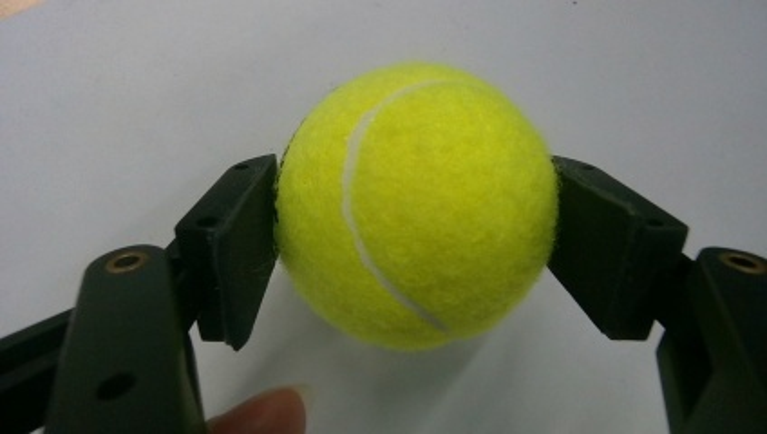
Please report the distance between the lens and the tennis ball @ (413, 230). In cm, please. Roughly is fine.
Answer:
It's about 8cm away.
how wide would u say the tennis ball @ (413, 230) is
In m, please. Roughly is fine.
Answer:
0.07m, roughly.
